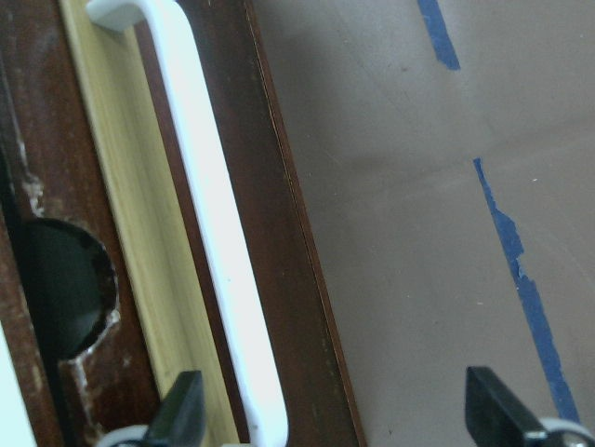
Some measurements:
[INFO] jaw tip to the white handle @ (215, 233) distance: 7 centimetres
